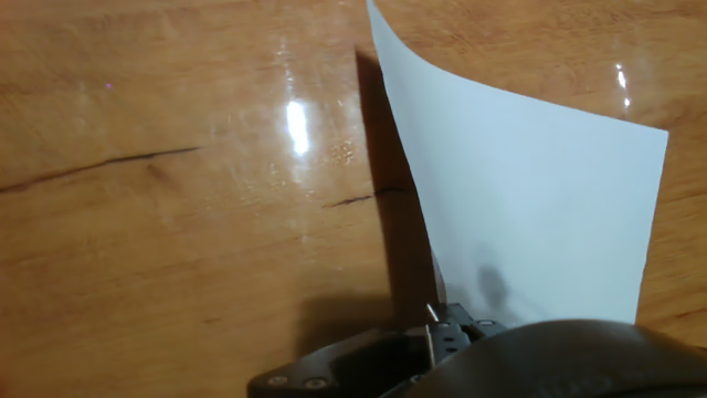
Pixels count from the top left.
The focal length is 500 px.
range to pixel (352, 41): 0.382 meters
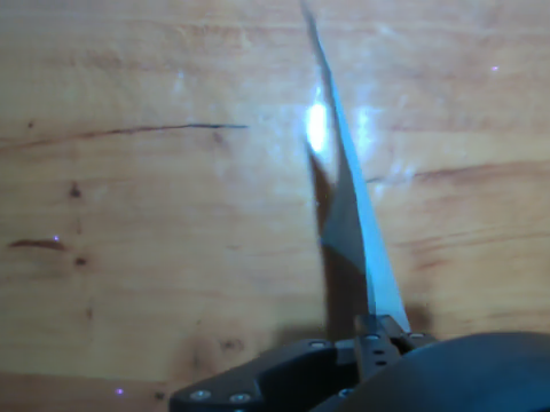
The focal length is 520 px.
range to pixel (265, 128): 0.544 meters
